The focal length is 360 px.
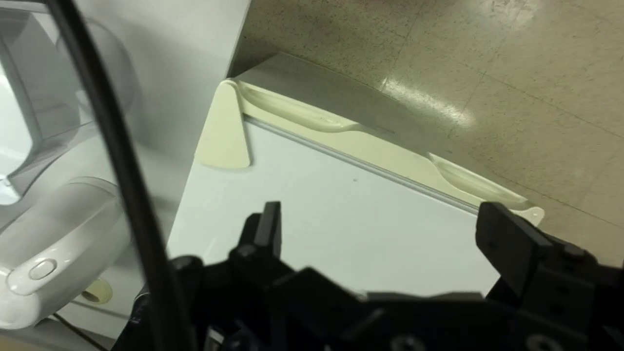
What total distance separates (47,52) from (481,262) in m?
0.624

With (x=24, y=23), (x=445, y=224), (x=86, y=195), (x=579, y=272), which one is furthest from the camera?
(x=86, y=195)

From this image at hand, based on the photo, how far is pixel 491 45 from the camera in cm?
114.9

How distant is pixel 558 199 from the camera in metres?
1.338

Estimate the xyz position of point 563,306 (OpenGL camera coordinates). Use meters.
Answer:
(0.060, -0.031, -0.086)

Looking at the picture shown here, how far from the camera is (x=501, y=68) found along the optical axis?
1.174 m

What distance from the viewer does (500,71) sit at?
1.177 m

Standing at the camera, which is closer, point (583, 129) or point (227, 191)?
point (227, 191)

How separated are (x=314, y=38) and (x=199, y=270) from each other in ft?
3.797

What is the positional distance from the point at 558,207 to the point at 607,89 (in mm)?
440

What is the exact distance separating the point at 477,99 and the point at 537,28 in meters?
0.267

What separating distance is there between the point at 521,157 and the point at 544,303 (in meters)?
1.385

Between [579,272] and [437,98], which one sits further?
[437,98]

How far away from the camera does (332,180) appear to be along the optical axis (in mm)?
484

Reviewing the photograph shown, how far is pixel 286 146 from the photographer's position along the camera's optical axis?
46.6 centimetres

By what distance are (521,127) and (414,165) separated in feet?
3.224

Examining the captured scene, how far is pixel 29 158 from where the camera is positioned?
0.386 metres

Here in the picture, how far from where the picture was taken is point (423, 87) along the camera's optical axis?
1.204 meters

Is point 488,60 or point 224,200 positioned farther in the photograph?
point 488,60

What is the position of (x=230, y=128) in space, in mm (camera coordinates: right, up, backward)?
(-104, 60, -448)

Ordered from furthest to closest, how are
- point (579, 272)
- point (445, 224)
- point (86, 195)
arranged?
point (86, 195)
point (445, 224)
point (579, 272)

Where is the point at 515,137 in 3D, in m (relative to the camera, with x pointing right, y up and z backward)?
(0.709, 0.139, -1.256)

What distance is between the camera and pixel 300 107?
1.550 ft
